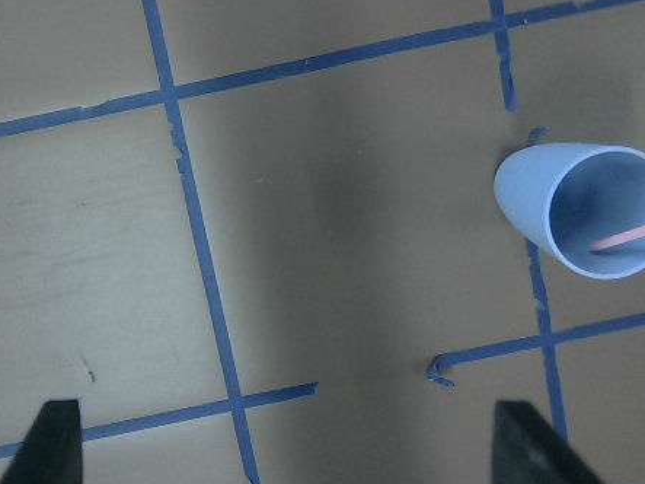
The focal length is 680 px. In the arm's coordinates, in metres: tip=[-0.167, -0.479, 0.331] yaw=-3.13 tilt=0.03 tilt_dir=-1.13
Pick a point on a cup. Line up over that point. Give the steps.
Cup: pixel (581, 215)
Where the gripper would land: (256, 213)
Error right in the image ~ 0.228 m
Error up in the image ~ -0.002 m
Image right, in the arm's axes = (cos(yaw), sin(yaw)) = (cos(-3.13), sin(-3.13)) = (-1.000, -0.012)
Image up, in the arm's axes = (-sin(yaw), cos(yaw)) = (0.012, -1.000)
Move = error right * image right + error up * image up = 0.228 * (-1.000, -0.012) + (-0.002) * (0.012, -1.000) = (-0.228, -0.001) m
Goal = tip + move = (-0.167, -0.479) + (-0.228, -0.001) = (-0.395, -0.480) m
Length of the move = sqrt((-0.228)**2 + (-0.001)**2) = 0.228 m
Lined up already (within 0.02 m)? 0.228 >= 0.02, so no
